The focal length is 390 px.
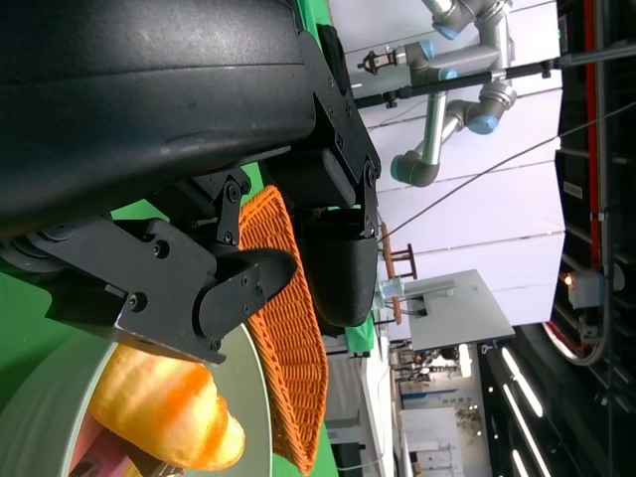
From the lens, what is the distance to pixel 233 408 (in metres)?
0.326

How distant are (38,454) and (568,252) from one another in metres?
6.054

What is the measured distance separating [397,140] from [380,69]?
0.585m

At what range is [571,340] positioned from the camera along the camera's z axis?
5.245 m

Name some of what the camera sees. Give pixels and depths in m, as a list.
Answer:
- bun (168, 405): 0.184 m

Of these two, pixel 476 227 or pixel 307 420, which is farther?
pixel 476 227

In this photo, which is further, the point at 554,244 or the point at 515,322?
the point at 515,322

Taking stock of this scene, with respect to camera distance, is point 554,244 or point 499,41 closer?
point 499,41

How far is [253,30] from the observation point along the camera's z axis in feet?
0.245

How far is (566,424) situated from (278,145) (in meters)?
6.615

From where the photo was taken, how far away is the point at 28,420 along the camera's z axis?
15.1 cm

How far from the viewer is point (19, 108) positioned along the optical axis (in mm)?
50

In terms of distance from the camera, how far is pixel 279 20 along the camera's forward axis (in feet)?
0.269

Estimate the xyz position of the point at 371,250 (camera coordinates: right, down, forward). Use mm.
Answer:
(16, 4, 132)

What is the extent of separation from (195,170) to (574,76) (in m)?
5.058

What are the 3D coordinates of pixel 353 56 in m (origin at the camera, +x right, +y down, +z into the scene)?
(0.140, -0.889, 1.883)

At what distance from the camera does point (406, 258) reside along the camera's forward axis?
133.8 cm

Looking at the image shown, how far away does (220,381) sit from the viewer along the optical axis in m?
0.323
